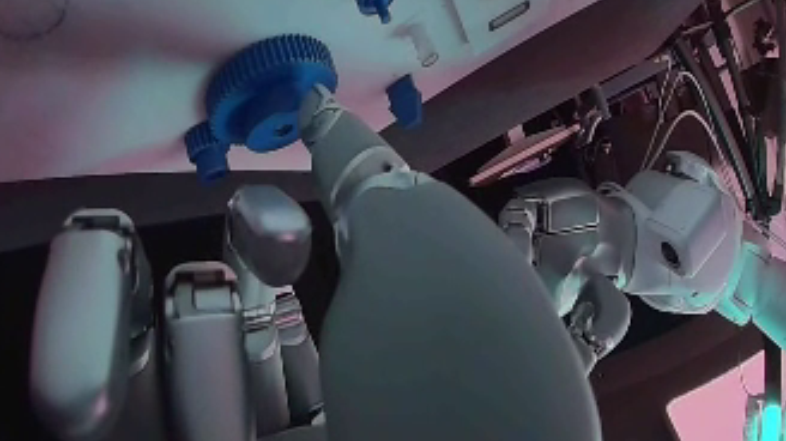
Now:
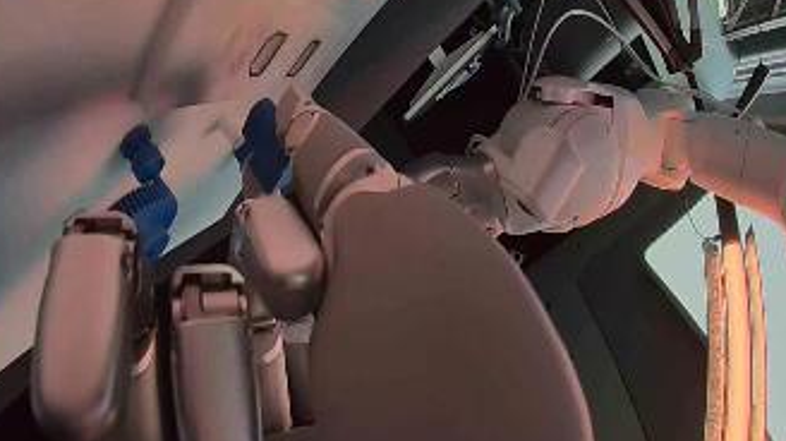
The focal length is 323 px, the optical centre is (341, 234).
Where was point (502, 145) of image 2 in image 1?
[640, 195]
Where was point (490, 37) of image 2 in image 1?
[570, 134]
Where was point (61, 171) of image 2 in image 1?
out of view
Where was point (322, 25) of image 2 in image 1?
out of view
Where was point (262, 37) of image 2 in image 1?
out of view
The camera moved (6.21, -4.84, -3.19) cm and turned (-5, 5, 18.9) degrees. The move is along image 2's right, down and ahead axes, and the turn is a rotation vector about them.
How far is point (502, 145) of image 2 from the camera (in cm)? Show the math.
Match in image 1: (640, 195)
Lens distortion: too large to triangulate
Depth by eye ≈ 22.3 cm
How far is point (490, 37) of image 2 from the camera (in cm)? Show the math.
Match in image 1: (570, 134)
Lens distortion: too large to triangulate
Depth by eye ≈ 131.4 cm
